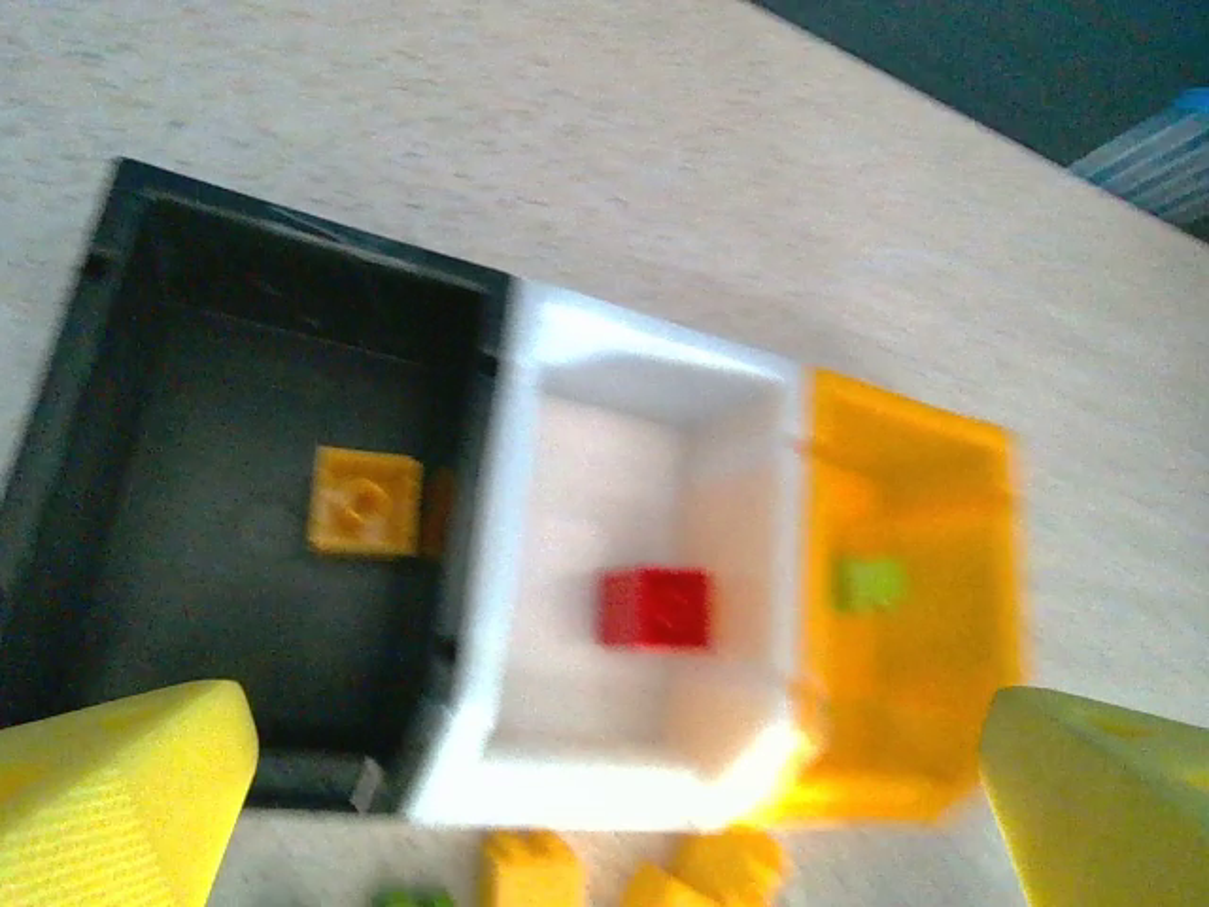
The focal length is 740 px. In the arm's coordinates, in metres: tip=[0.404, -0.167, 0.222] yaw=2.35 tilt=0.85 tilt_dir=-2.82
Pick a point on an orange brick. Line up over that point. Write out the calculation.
Orange brick: pixel (365, 501)
Where the gripper would land: (368, 672)
Offset right in the image ≈ -0.012 m
Offset up in the image ≈ 0.056 m
Image right, in the arm's axes = (cos(yaw), sin(yaw)) = (cos(2.35), sin(2.35)) = (-0.703, 0.711)
Image up, in the arm's axes = (-sin(yaw), cos(yaw)) = (-0.711, -0.703)
Move = offset right * image right + offset up * image up = -0.012 * (-0.703, 0.711) + 0.056 * (-0.711, -0.703) = (-0.031, -0.048) m
Goal = tip + move = (0.404, -0.167) + (-0.031, -0.048) = (0.373, -0.215) m
Distance to move = sqrt((-0.031)^2 + (-0.048)^2) = 0.057 m
Lined up already (within 0.02 m)? 0.057 >= 0.02, so no
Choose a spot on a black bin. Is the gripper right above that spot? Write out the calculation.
Black bin: pixel (114, 378)
Where the gripper would land: (368, 672)
Offset right in the image ≈ -0.087 m
Offset up in the image ≈ 0.084 m
Image right, in the arm's axes = (cos(yaw), sin(yaw)) = (cos(2.35), sin(2.35)) = (-0.703, 0.711)
Image up, in the arm's axes = (-sin(yaw), cos(yaw)) = (-0.711, -0.703)
Move = offset right * image right + offset up * image up = -0.087 * (-0.703, 0.711) + 0.084 * (-0.711, -0.703) = (0.001, -0.121) m
Goal = tip + move = (0.404, -0.167) + (0.001, -0.121) = (0.405, -0.288) m
Distance to move = sqrt(0.001^2 + (-0.121)^2) = 0.121 m
Lined up (within 0.02 m)? 0.121 >= 0.02, so no
